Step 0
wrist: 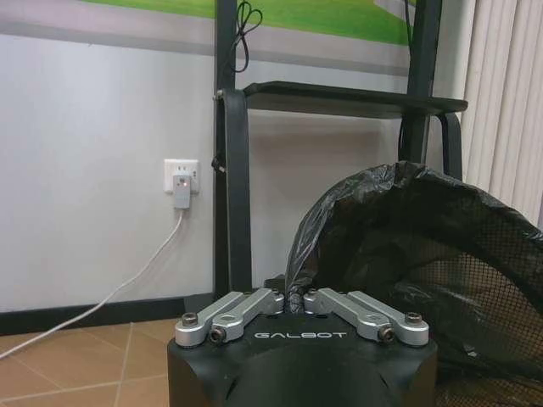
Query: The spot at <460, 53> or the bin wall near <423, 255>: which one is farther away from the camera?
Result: The spot at <460, 53>.
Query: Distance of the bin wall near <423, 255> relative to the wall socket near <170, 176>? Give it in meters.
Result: 0.693 m.
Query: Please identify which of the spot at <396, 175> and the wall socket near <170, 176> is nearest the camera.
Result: The spot at <396, 175>.
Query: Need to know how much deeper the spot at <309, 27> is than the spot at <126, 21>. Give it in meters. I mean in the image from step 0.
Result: 0.118 m.
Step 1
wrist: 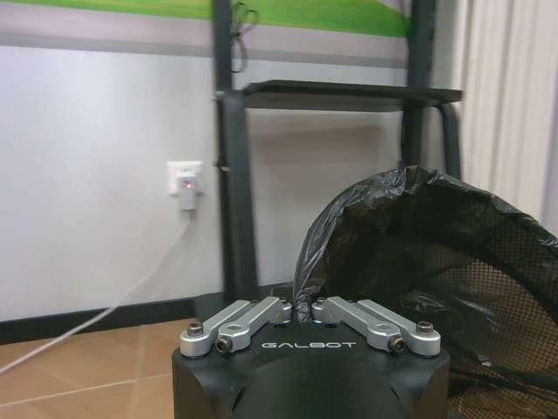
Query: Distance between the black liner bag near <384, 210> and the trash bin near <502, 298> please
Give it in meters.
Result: 0.114 m.
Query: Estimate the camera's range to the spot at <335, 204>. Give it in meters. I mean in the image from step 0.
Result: 0.208 m.
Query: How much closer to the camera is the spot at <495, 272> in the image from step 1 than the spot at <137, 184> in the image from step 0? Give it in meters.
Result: 0.576 m.
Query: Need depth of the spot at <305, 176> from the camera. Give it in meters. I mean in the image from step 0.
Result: 0.952 m.
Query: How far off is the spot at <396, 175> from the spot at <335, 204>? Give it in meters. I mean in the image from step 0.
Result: 0.060 m.
